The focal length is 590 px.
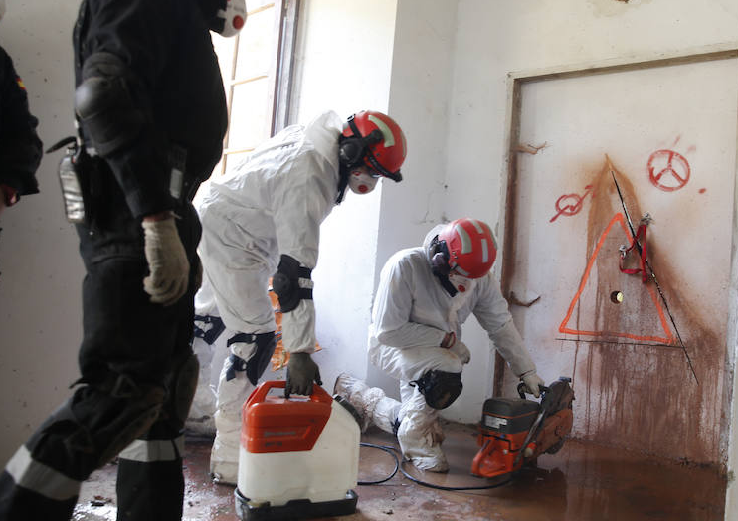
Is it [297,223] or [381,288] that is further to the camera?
[381,288]

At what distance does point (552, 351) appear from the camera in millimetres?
3931

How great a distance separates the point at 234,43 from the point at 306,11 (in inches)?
24.7

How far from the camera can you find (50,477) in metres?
1.24

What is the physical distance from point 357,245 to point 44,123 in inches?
86.2

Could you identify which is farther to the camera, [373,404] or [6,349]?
[373,404]

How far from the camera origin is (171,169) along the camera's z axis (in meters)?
1.42

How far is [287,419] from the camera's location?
218cm

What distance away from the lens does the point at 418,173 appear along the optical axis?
4273mm

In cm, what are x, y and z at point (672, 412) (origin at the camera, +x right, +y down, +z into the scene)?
(182, 91, 346)

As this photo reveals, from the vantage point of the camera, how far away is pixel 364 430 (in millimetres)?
3646

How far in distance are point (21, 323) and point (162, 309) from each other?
1305 mm

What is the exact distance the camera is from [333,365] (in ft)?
14.0

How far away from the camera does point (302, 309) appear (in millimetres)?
2129

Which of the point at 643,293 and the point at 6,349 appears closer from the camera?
the point at 6,349

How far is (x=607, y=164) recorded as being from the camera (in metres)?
3.80

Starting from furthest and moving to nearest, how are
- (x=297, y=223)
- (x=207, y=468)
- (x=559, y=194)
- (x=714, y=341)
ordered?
(x=559, y=194) > (x=714, y=341) > (x=207, y=468) > (x=297, y=223)

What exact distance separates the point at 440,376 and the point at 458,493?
590mm

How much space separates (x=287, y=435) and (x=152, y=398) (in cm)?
92

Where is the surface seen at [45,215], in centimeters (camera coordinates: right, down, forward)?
(-129, -18, 241)

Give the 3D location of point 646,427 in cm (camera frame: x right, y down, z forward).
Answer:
(170, 102, 353)

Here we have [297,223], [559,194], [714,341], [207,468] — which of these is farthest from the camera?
[559,194]

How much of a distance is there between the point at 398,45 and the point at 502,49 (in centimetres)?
78
